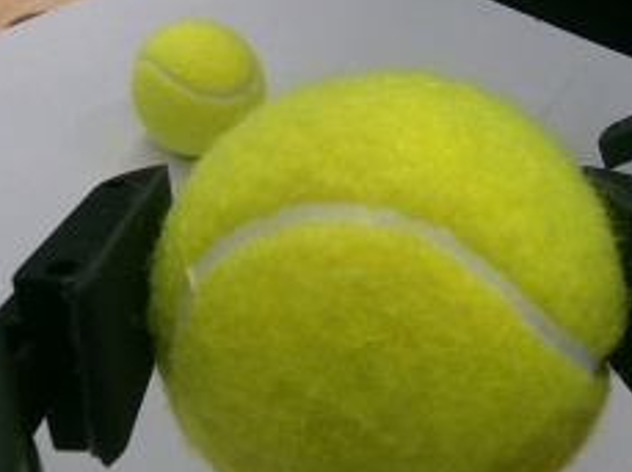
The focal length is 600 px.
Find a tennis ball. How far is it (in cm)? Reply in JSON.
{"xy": [387, 293], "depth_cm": 7.3}
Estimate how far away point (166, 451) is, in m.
0.216
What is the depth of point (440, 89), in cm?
8.5
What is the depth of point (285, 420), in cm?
7.8
